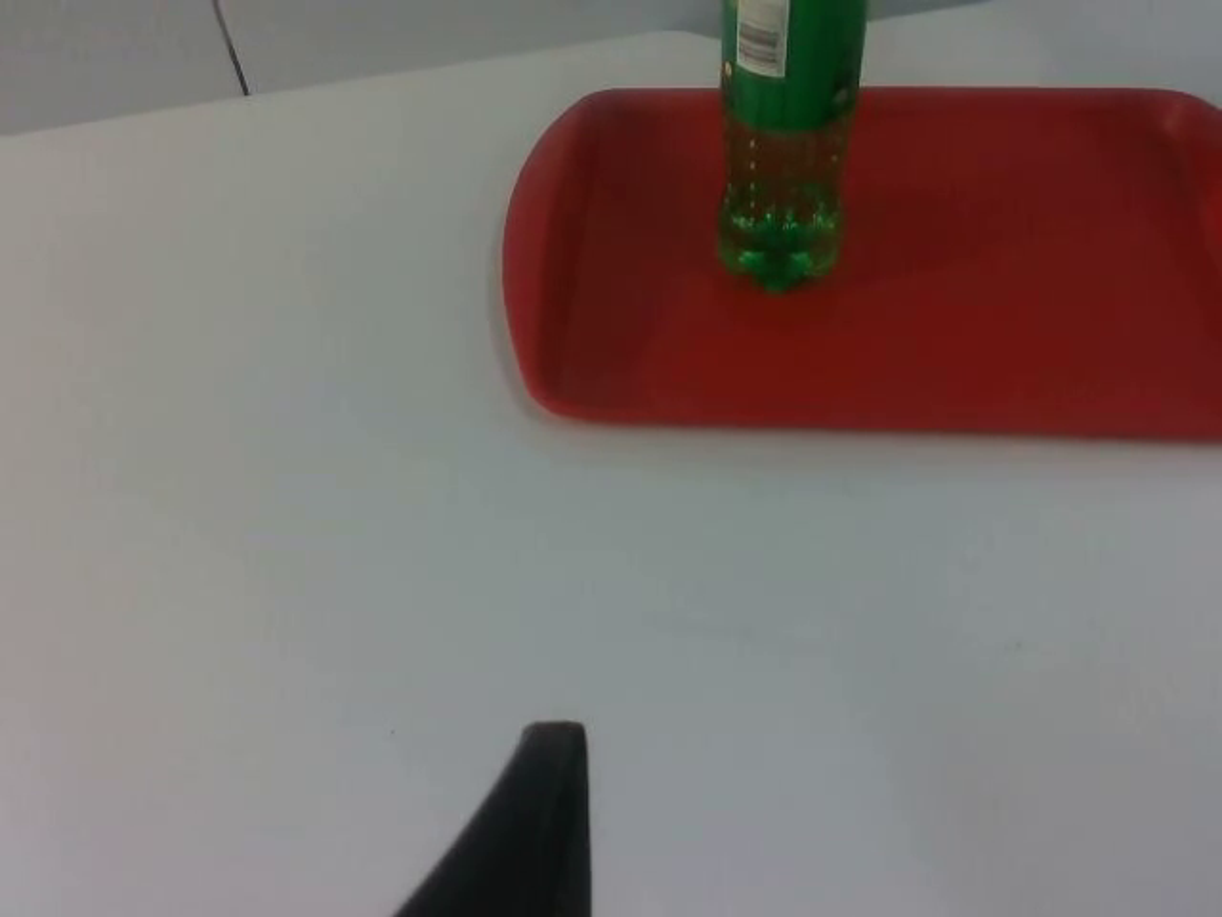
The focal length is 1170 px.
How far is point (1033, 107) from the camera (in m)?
0.656
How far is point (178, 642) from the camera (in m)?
0.465
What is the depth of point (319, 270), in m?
0.608
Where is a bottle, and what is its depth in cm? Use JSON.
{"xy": [791, 52], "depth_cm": 47.6}
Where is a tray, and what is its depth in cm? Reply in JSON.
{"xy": [1024, 285], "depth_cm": 57.1}
